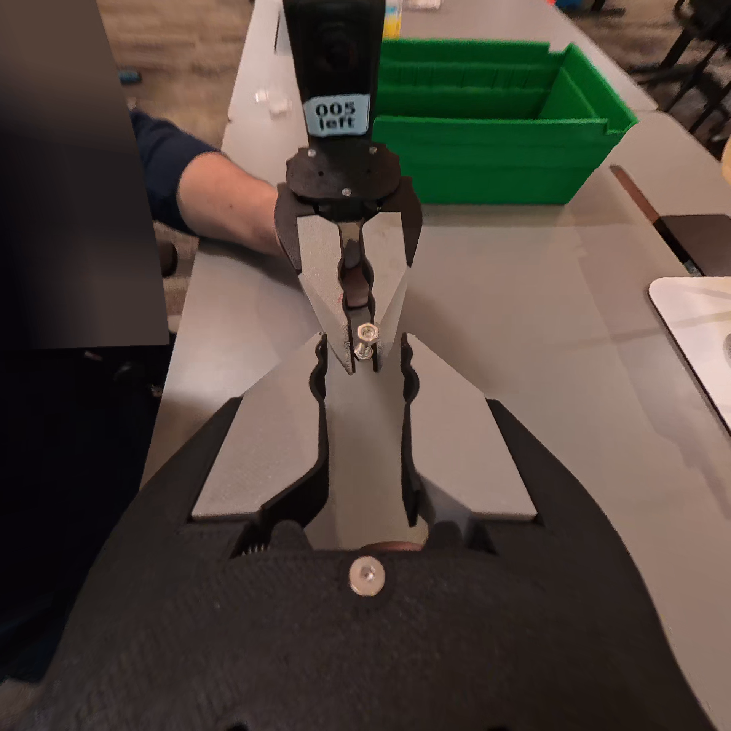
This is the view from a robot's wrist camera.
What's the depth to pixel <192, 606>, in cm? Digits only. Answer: 4.6
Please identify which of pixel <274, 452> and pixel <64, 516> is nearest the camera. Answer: pixel <274, 452>
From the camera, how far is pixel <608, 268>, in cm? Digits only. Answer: 36.3
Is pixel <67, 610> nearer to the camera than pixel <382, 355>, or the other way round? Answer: pixel <382, 355>
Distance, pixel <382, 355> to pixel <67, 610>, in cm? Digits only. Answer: 41.7
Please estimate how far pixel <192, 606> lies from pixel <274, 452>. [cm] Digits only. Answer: 3.3
